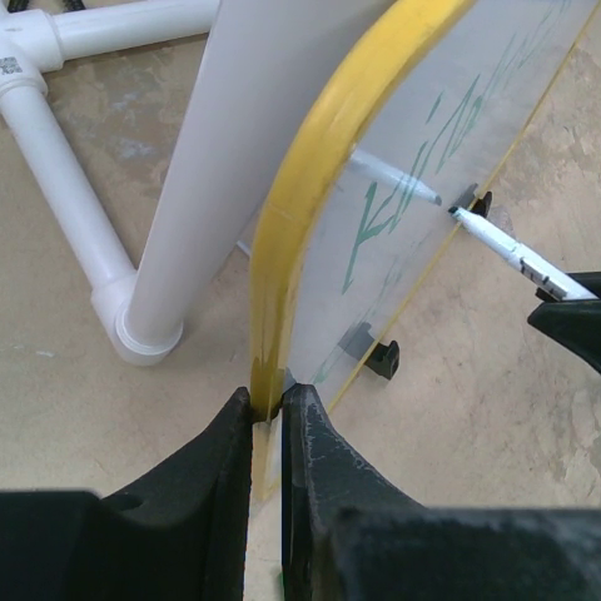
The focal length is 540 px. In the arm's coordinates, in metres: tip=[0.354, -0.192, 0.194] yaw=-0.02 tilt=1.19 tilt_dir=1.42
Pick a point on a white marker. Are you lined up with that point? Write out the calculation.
White marker: at (525, 259)
Going straight down, the gripper lands at: (189, 440)
Gap right in the picture ≈ 0.108 m
Gap up in the picture ≈ 0.062 m
Picture right, in the arm's axes = (cos(yaw), sin(yaw)) = (cos(-0.02), sin(-0.02)) = (1.000, -0.020)
Picture up, in the arm's axes = (-sin(yaw), cos(yaw)) = (0.020, 1.000)
Move = gap right · picture right + gap up · picture up = 0.108 · (1.000, -0.020) + 0.062 · (0.020, 1.000) = (0.109, 0.060) m
Target = tip + move = (0.354, -0.192) + (0.109, 0.060) = (0.463, -0.132) m
Length of the move = √(0.109² + 0.060²) = 0.124 m
Lined up (within 0.02 m)? 0.124 ≥ 0.02, so no
